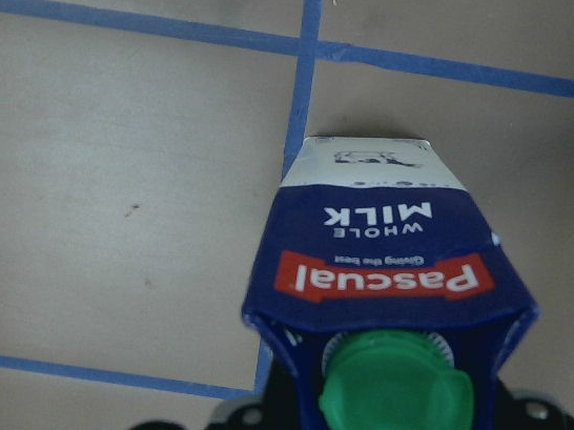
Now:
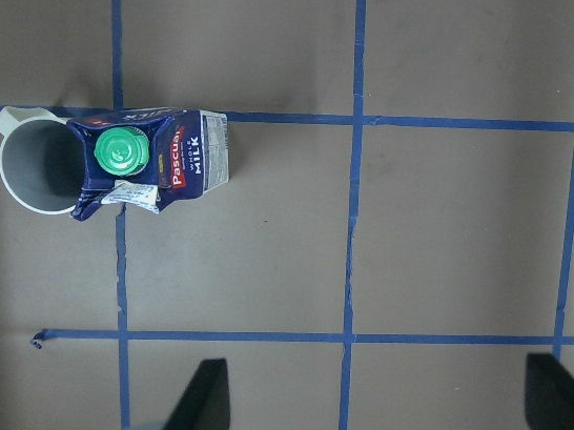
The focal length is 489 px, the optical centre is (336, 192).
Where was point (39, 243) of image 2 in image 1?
out of view
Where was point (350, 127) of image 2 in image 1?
[292, 60]
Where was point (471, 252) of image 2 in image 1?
hidden
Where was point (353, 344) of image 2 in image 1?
hidden
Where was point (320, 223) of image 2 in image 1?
[227, 220]
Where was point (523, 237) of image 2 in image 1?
[568, 283]
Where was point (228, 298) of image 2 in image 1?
[74, 316]
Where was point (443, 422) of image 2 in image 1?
out of view
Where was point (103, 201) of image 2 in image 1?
out of view
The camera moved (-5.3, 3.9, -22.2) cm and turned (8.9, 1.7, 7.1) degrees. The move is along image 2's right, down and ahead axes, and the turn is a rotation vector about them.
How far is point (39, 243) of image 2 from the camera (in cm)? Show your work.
Same point in image 1: out of view, so can't triangulate
Depth by eye: about 50.7 cm
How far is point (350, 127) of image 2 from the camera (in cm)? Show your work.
Same point in image 1: (292, 60)
Lens distortion: small
With the camera's turn undone = (292, 60) rotated by (-8.9, -1.7, -7.1) degrees = (268, 145)
Shift in x = 268 - 350 = -82 px
Pixels from centre = 268 - 336 = -68 px
Depth = (focal length * move right - pixels from centre * move ahead) / shift = (489 * (-5.3) - (-68) * (-22.2)) / (-82) = (-2591.7 - 1509.6) / (-82) = -4101.3 / (-82) = 50.0 cm
